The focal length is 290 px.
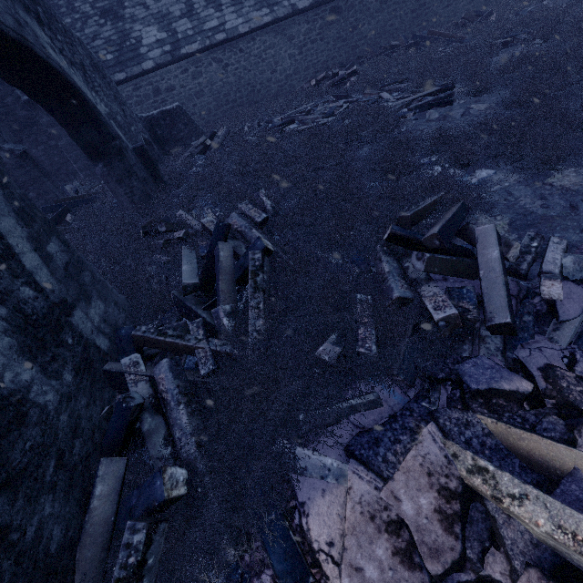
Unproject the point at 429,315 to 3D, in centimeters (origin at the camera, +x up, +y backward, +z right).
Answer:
(-22, -269, 127)

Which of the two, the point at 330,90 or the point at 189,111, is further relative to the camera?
the point at 189,111

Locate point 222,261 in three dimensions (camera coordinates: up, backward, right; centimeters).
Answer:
(40, -390, -92)

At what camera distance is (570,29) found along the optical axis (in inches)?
311

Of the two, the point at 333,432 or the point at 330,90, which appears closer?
the point at 333,432

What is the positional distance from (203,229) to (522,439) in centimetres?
485

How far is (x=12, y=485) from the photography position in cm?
179

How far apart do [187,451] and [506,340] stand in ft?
9.42

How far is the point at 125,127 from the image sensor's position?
25.2 feet

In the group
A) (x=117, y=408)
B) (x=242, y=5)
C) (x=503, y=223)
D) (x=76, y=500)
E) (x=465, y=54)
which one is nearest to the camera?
(x=76, y=500)

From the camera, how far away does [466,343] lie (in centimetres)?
261

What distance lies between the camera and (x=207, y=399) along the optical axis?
2.75 metres

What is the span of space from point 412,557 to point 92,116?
842 centimetres

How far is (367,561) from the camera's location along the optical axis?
173cm

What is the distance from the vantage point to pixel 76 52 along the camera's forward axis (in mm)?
6355

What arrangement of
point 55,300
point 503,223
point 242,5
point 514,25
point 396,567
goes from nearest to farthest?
1. point 396,567
2. point 55,300
3. point 503,223
4. point 514,25
5. point 242,5

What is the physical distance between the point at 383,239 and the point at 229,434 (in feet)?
8.89

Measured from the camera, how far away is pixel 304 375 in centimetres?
278

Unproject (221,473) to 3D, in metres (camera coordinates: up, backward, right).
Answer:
(-1.42, -2.28, -0.54)

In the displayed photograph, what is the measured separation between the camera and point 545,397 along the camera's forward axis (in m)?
2.16

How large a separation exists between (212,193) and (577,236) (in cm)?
669

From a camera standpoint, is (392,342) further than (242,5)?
No

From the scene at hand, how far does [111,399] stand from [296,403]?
1.98 metres
